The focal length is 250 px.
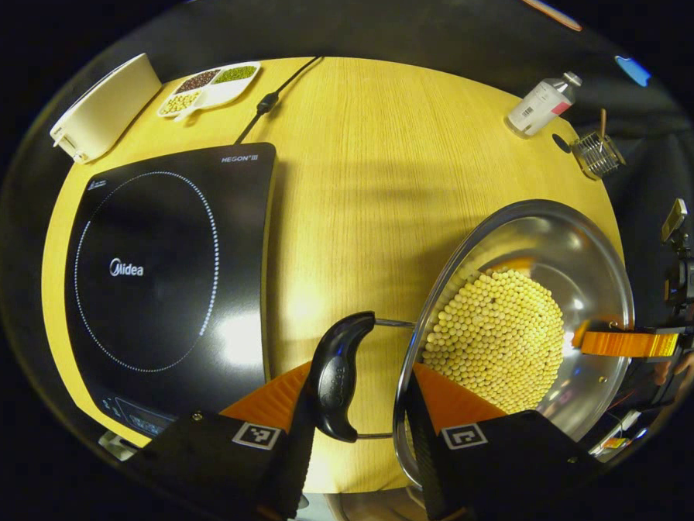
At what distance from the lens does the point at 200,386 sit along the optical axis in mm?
145

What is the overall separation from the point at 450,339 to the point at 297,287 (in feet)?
0.442

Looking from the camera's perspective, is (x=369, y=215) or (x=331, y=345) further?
(x=369, y=215)

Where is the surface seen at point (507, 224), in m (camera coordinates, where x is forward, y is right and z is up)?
(0.138, 0.106, 0.028)

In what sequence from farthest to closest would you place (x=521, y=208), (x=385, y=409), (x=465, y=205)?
(x=465, y=205) → (x=385, y=409) → (x=521, y=208)

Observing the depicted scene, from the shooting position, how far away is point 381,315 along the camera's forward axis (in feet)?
0.684

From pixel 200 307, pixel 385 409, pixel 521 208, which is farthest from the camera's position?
pixel 385 409

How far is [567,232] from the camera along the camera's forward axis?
0.136m

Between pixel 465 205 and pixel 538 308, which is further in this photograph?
pixel 465 205

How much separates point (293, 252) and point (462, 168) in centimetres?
21.3

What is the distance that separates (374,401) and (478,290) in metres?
0.147

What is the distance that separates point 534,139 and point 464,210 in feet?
0.777

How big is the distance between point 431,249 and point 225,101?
34.3cm

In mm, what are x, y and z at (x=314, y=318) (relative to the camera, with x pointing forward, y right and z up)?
(205, -29, -56)

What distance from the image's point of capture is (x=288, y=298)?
208 mm

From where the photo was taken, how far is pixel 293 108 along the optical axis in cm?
25.3

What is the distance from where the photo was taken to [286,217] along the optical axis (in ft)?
0.728

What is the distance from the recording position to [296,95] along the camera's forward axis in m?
0.258

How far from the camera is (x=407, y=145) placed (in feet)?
0.809

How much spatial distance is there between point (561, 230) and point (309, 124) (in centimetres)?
28.4

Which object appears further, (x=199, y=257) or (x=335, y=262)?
(x=335, y=262)

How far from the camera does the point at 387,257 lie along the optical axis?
8.63 inches

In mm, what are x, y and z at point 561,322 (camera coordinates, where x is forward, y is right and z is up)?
(167, 207, -69)
